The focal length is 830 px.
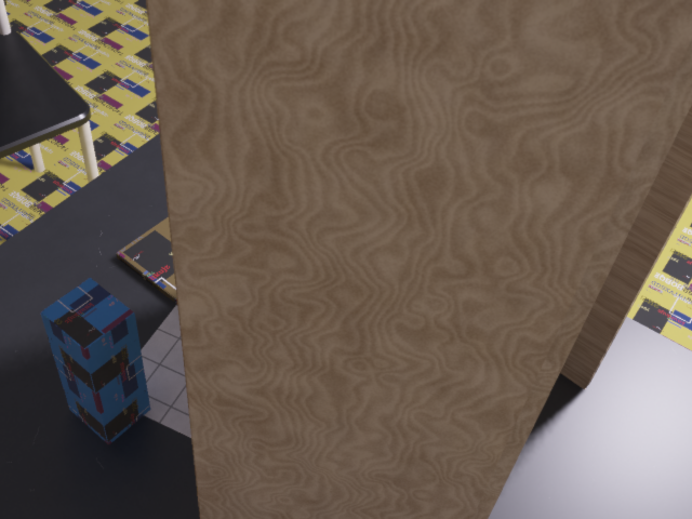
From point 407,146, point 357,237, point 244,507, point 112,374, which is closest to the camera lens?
point 407,146

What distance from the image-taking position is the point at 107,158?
2452 millimetres

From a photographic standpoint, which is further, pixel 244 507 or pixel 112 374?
pixel 112 374

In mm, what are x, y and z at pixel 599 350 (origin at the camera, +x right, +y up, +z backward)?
(315, -114, -1046)

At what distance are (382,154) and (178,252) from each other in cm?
12.7

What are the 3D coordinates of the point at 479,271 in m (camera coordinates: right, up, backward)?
(0.065, -0.006, -0.409)

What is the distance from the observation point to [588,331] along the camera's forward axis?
1040mm

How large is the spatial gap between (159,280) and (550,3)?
924mm

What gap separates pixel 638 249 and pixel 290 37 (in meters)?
0.691

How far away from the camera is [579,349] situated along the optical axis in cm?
107.0

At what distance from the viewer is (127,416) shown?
99.1cm

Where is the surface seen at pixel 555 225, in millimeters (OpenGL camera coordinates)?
(95, 15, -381)

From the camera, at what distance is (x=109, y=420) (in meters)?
0.962

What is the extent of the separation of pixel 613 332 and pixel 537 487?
0.679 feet

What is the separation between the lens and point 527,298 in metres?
0.420

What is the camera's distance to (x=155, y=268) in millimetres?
1168

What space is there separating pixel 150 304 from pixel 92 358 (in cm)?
27.7

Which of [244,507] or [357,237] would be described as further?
[244,507]

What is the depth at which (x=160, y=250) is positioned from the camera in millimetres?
1191

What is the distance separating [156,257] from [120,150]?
139.6cm

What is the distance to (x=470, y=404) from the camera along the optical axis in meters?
0.496

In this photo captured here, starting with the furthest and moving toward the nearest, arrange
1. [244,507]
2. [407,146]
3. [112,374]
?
[112,374] > [244,507] > [407,146]
